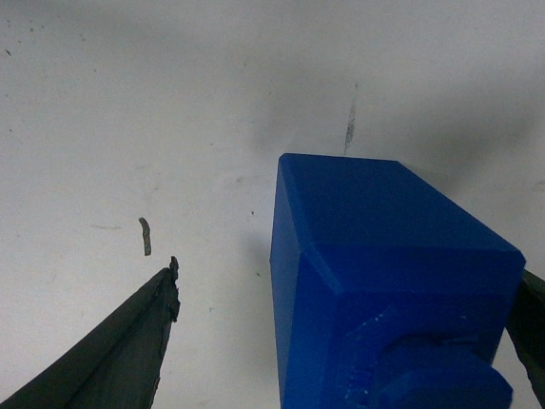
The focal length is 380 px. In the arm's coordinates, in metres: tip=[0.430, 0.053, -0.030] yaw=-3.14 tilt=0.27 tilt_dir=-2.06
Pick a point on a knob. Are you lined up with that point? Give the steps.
Knob: pixel (438, 381)
Going straight down, the gripper lands at: (315, 270)
Gap right in the image ≈ 0.013 m
Gap up in the image ≈ 0.001 m
Image right, in the arm's axes = (cos(yaw), sin(yaw)) = (cos(-3.14), sin(-3.14)) = (-1.000, -0.002)
Image up, in the arm's axes = (-sin(yaw), cos(yaw)) = (0.002, -1.000)
Move = gap right × image right + gap up × image up = 0.013 × (-1.000, -0.002) + 0.001 × (0.002, -1.000) = (-0.013, -0.001) m
Goal = tip + move = (0.430, 0.053) + (-0.013, -0.001) = (0.417, 0.052) m
Distance to move = √((-0.013)² + (-0.001)²) = 0.013 m
Lined up (within 0.02 m)? 0.013 < 0.02, so yes
